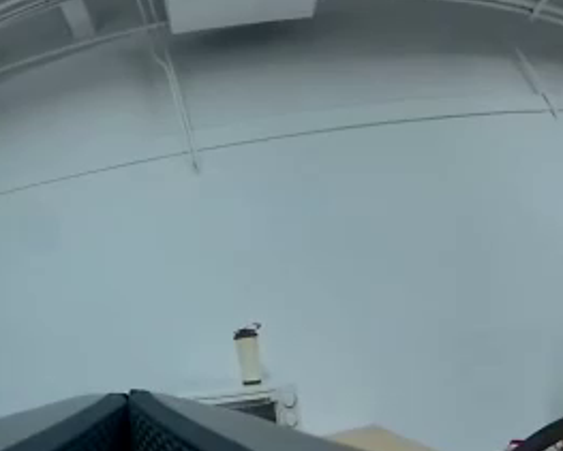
**Find the distance between the surface at (362, 140) and the camera. Answer in meters. Answer in a sentence.**
The depth is 1.87m.

**The surface at (407, 105) is how far from the surface at (362, 140)? Answer in meters. Tell me briefly.**
Roughly 0.44m.

**For this image, determine the depth of the surface at (135, 182). Answer in meters. Tell me briefly.**
1.53m.

**Quick check: how far is the surface at (416, 263) from the surface at (193, 370)? Answer in meters. Tell me briefly.**
Best guess: 1.15m.

**I want to know how far the surface at (266, 80) is from the camera. Answer in meters. Tell me briefly.**
1.92m, roughly.

**Checking: how far is the surface at (135, 182) from the surface at (266, 80)? Answer in meters. Tell me briefly.**
About 1.00m, straight-line.

